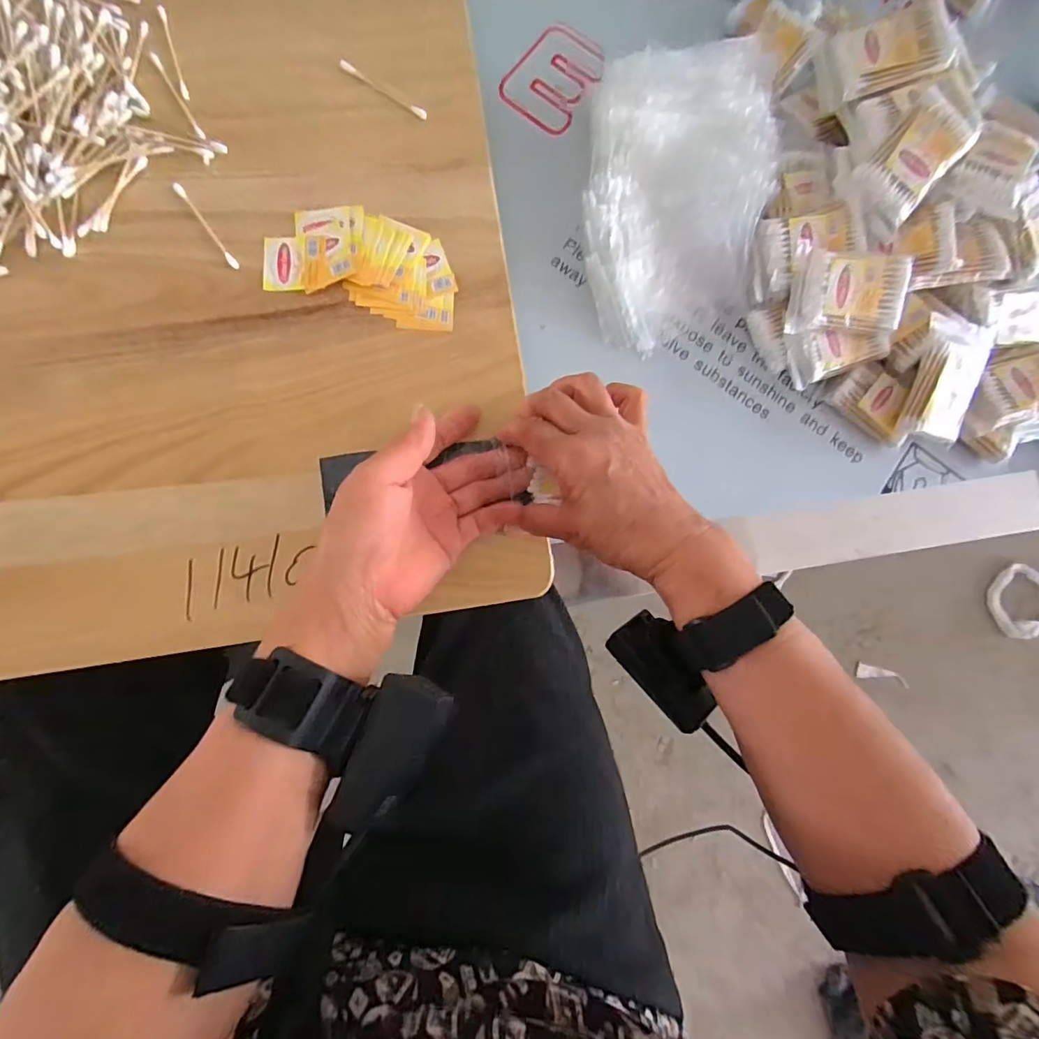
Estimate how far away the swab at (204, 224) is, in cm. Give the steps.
Edge pixels: (173, 182), (238, 270)
Physical span ≈ 7.5 cm
Span in the image = √((238 − 173)² + (270 − 182)²) = 109 px
Focal length ≈ 500 px
Distance from the camera = focal length × physical span / span in the image = 500 × 7.5 / 109 = 34.4 cm
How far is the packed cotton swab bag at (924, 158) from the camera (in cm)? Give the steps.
Edge pixels: (957, 109), (866, 210)
Physical span ≈ 10.2 cm
Span in the image = √((957 − 866)² + (210 − 109)²) = 136 px
Distance from the camera = focal length × physical span / span in the image = 500 × 10.2 / 136 = 37.5 cm
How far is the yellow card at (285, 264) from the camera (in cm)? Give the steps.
Edge pixels: (282, 237), (282, 292)
Physical span ≈ 3.8 cm
Span in the image = 292 − 237 = 55 px
Distance from the camera = focal length × physical span / span in the image = 500 × 3.8 / 55 = 34.5 cm
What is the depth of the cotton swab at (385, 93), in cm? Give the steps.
Edge pixels: (339, 62), (427, 118)
Physical span ≈ 7.6 cm
Span in the image = √((427 − 339)² + (118 − 62)²) = 104 px
Distance from the camera = focal length × physical span / span in the image = 500 × 7.6 / 104 = 36.5 cm
